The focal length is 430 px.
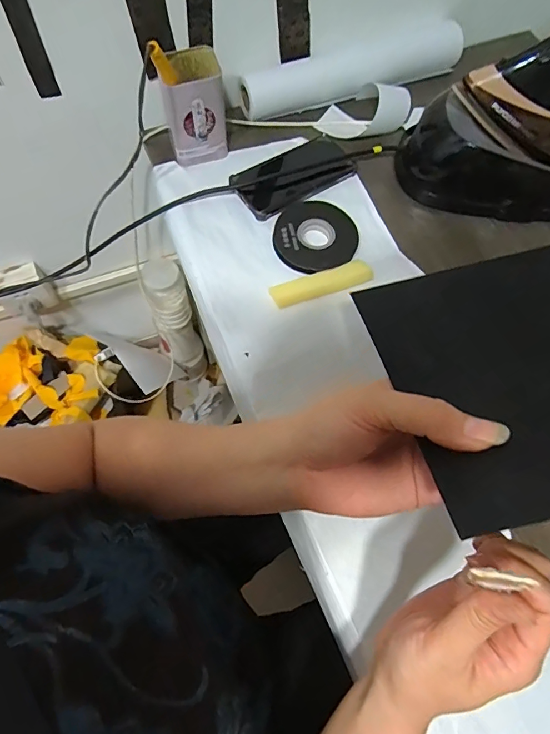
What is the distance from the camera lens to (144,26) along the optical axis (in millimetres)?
529

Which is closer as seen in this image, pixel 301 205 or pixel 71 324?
pixel 301 205

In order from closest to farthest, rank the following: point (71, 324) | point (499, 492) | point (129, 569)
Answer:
1. point (499, 492)
2. point (129, 569)
3. point (71, 324)

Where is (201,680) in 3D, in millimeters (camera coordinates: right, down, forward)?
(-46, 196, 271)

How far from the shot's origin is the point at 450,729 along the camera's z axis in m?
0.376

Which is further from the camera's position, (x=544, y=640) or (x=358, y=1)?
(x=358, y=1)

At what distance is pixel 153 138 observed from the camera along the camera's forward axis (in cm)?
62.0

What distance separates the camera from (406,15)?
2.101 ft

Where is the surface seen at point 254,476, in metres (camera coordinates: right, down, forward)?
(-0.013, 0.068, 0.269)

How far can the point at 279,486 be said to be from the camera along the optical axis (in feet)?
0.847

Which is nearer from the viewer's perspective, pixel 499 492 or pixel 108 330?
pixel 499 492

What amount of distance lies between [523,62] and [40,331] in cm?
90.9

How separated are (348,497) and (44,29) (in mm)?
619

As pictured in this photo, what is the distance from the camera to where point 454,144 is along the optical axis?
1.774ft

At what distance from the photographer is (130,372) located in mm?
972

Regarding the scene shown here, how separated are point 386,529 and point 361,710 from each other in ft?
0.546

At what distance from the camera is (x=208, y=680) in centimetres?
27.6

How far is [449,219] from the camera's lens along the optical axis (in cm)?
60.5

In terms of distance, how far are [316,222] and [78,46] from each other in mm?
357

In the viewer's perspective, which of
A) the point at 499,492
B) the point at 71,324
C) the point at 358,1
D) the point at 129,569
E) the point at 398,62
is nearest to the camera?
the point at 499,492

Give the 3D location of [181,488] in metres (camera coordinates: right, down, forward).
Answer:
(-0.065, 0.085, 0.304)

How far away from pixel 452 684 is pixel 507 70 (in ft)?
1.909

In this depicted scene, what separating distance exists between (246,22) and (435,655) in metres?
0.694
